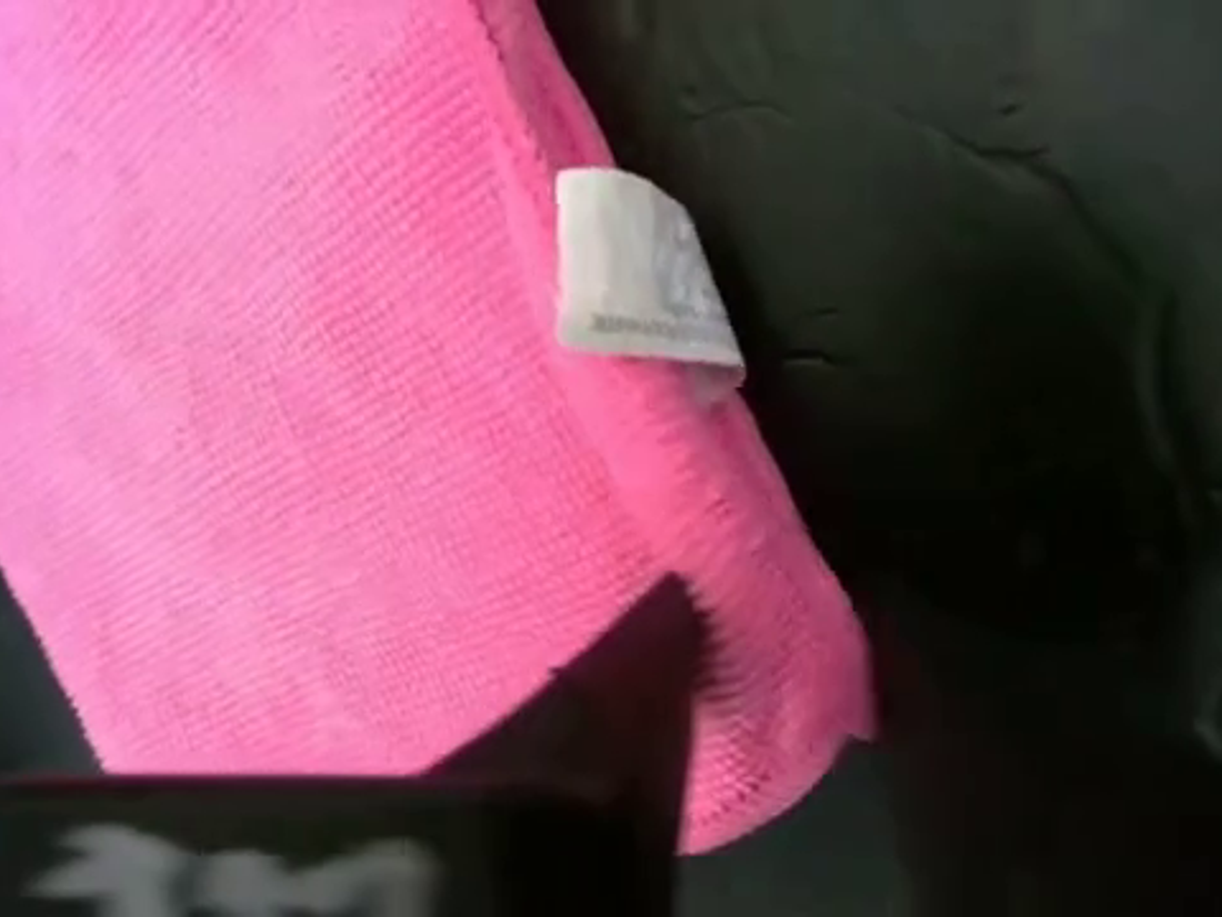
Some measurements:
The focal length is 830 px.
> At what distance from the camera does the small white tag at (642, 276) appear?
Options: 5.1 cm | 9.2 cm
9.2 cm
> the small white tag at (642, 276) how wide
1.7 cm
